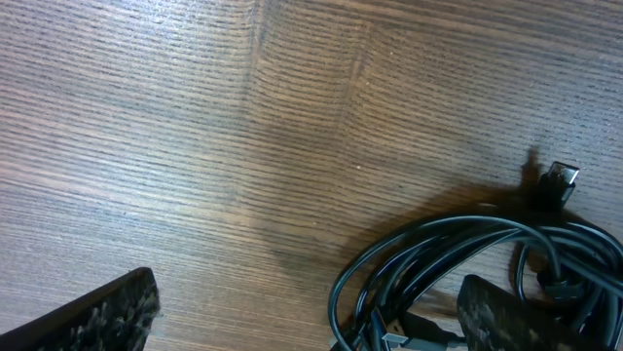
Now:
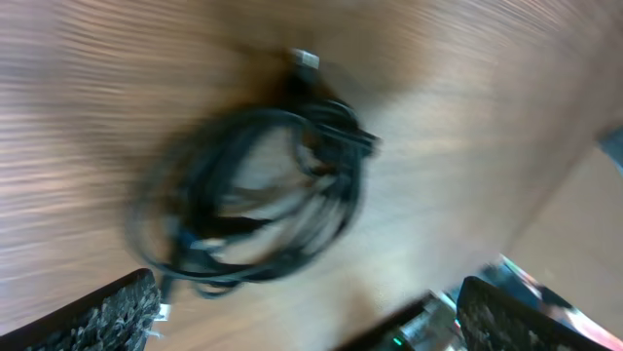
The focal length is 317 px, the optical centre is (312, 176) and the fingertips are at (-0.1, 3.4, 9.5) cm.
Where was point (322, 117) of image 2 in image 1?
[567, 242]
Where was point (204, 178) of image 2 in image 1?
[408, 270]
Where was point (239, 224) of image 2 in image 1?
[425, 328]
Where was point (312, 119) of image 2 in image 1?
[552, 241]
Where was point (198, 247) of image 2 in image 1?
[385, 337]
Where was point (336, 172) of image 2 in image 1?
[572, 315]
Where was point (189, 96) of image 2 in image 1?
[419, 184]
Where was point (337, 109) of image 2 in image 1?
[592, 238]
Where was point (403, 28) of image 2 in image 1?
out of view
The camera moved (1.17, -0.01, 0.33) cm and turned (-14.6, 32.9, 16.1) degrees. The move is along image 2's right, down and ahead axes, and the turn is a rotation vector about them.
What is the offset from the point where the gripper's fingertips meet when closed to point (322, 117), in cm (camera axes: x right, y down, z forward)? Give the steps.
Same point in image 1: (567, 242)
Lens distortion: small, but the shift is too small to rely on once the turn is undone
Depth ≈ 15.8 cm
Right of the camera = (x − centre x) × depth / focal length = (322 − 312) × 15.8 / 317 = 0.5 cm
Down from the camera = (y − centre y) × depth / focal length = (117 − 176) × 15.8 / 317 = -2.9 cm
From the fingertips = (right, down, depth) − fingertips = (0.5, -2.9, 15.8) − (-0.1, 3.4, 9.5) = (0.6, -6.3, 6.3) cm
If I closed now, would that point be between the fingertips? no
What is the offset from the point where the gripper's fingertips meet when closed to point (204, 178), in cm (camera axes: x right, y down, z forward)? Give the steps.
Same point in image 1: (408, 270)
Lens distortion: small
With the camera's turn undone = (408, 270) rotated by (14.6, -32.9, -16.1) degrees = (232, 182)
Shift in x = 232 − 204 = 28 px
Pixels from centre = 232 − 312 = -80 px
Depth = (focal length × move right − pixels from centre × move ahead) / shift = (317 × 1.17 − (-80) × 0.33) / 28 = (370.89 − (-26.4)) / 28 = 397.29 / 28 = 14.2 cm
Right of the camera = (x − centre x) × depth / focal length = (204 − 312) × 14.2 / 317 = -4.8 cm
Down from the camera = (y − centre y) × depth / focal length = (178 − 176) × 14.2 / 317 = 0.1 cm
From the fingertips = (right, down, depth) − fingertips = (-4.8, 0.1, 14.2) − (-0.1, 3.4, 9.5) = (-4.7, -3.3, 4.7) cm
If I closed now, would that point be between the fingertips? no
